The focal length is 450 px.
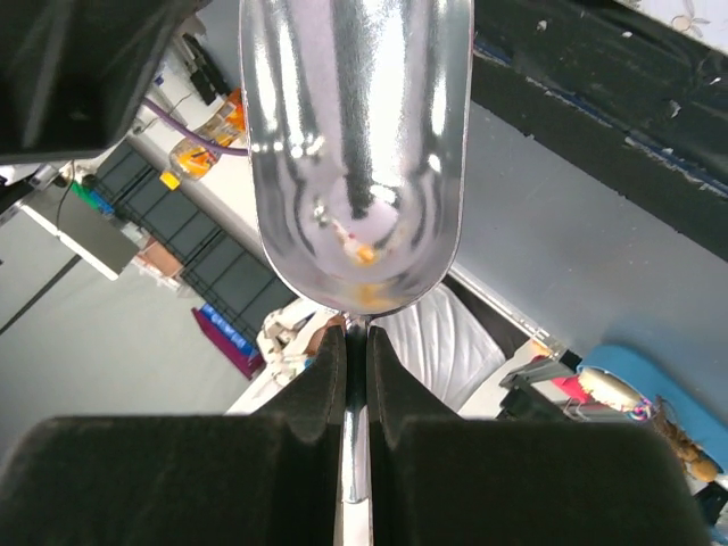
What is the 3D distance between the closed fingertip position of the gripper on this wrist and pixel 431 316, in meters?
0.842

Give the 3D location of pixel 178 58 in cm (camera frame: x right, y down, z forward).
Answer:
(-37.6, -44.2, 89.2)

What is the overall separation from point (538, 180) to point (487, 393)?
2.611 feet

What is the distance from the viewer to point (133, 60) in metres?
0.117

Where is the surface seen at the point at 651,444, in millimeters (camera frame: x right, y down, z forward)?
(21, 12, 33)

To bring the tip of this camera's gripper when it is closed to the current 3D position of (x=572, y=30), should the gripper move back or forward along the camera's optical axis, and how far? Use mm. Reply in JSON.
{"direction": "forward", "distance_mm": 114}

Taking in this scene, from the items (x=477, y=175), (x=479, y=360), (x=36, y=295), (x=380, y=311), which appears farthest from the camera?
(x=36, y=295)

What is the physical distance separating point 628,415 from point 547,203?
347mm

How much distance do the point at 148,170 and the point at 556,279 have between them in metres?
2.621

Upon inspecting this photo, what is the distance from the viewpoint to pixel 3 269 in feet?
9.262

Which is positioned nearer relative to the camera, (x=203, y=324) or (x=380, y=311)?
(x=380, y=311)

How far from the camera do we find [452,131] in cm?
11.5

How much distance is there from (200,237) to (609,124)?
2.414 m

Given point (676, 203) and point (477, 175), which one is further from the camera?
point (477, 175)

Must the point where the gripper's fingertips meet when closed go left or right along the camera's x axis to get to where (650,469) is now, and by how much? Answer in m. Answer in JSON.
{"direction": "right", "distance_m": 0.022}

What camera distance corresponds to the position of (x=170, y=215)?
2.508 meters

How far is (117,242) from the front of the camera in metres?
0.963

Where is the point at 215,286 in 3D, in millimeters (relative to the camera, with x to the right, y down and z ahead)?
(-792, 43, 2376)

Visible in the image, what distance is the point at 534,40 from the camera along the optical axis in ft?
0.944

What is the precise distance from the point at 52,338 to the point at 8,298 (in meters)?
0.421

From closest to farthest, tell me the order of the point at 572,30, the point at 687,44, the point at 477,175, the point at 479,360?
the point at 687,44 < the point at 572,30 < the point at 477,175 < the point at 479,360

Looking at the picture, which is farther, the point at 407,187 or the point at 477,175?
the point at 477,175

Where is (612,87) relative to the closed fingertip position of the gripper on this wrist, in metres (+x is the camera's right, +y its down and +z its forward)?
(0.156, -0.138, 0.126)

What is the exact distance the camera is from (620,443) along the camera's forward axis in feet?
0.108

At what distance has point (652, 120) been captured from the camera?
27.3 cm

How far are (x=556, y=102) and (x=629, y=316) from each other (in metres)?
0.275

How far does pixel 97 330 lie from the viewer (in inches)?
105.85
